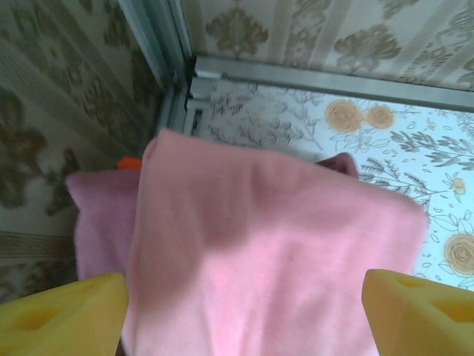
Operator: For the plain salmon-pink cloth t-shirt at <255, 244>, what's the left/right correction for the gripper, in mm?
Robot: 6 mm right
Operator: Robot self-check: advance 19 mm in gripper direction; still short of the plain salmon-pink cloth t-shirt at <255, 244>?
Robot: yes
